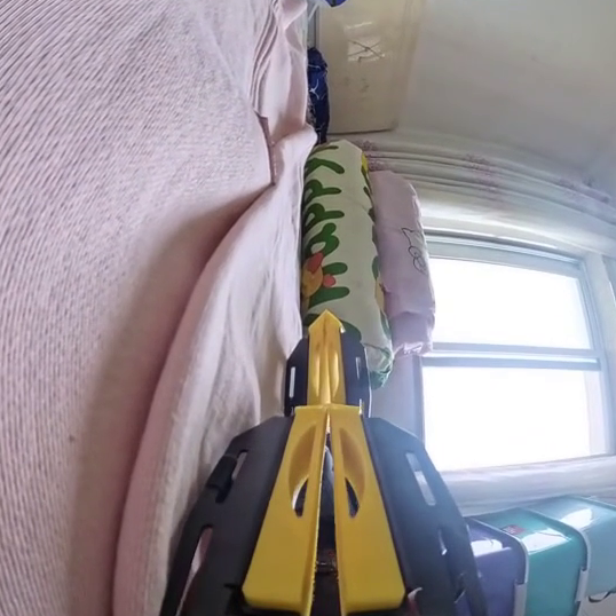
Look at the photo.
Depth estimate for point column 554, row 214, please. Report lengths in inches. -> About 72.7in
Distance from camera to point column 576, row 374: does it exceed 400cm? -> Nope
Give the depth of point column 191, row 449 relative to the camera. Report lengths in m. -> About 0.155m
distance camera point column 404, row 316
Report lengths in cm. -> About 112.6cm
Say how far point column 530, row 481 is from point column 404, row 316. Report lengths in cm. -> About 100.4cm
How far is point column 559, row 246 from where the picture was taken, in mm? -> About 2002mm
